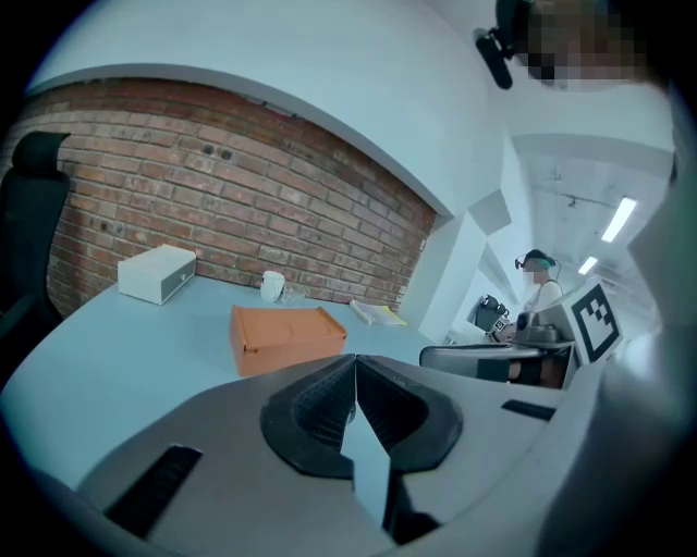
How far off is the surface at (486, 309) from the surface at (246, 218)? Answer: The actual distance between the surface at (246, 218) and the surface at (486, 309) is close to 2429 mm.
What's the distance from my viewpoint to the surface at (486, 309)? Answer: In this image, the depth of the surface at (486, 309) is roughly 1681 mm.
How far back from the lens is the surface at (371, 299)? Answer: Looking through the camera, the surface at (371, 299) is about 889 mm away.
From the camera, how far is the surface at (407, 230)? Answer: By my estimate, the surface at (407, 230) is 856 mm from the camera.
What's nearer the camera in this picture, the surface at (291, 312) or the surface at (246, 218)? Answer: Between the surface at (291, 312) and the surface at (246, 218), the one closer to the camera is the surface at (291, 312).
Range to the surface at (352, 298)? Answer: The z-distance from the camera to the surface at (352, 298) is 826 mm.
